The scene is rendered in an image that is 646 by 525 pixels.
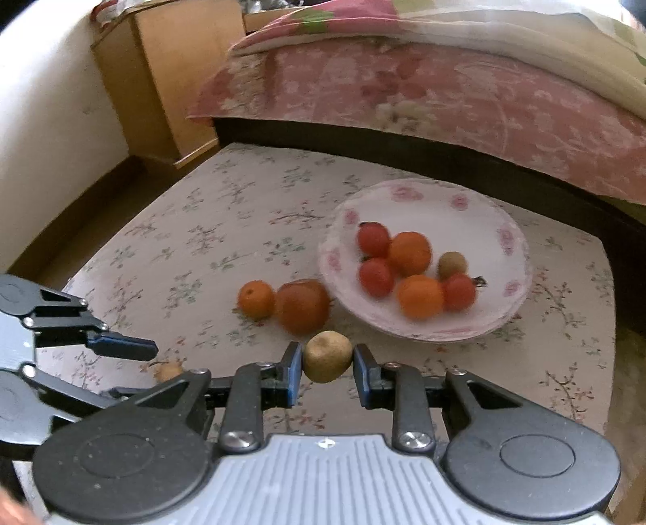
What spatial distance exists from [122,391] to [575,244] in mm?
424

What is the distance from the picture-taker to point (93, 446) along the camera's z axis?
0.133 feet

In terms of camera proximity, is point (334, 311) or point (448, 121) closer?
point (334, 311)

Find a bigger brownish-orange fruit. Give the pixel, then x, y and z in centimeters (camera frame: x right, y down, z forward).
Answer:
(303, 306), at (-1.6, 1.8, 21.4)

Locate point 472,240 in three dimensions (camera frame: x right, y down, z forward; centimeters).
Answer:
(13.9, -3.7, 26.0)

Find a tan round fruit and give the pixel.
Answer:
(327, 356)

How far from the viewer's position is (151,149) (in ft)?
2.806

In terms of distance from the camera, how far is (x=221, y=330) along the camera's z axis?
9.79 inches

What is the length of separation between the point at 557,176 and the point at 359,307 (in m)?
0.254

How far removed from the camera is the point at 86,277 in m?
0.309

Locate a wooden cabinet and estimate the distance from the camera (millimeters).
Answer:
[162, 81], 596 millimeters

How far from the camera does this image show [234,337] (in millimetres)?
243

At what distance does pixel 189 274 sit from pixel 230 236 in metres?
0.063

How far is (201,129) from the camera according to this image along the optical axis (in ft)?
2.584

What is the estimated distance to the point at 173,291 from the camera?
0.923 feet

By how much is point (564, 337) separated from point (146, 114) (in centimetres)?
108.5

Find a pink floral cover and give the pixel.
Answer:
[444, 93]

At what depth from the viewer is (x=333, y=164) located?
0.385 m

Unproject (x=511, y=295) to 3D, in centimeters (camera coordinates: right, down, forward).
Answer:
(14.2, 1.2, 20.1)

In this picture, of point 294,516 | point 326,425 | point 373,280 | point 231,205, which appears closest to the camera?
point 294,516

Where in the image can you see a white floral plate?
(477, 218)

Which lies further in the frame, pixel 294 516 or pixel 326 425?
pixel 326 425
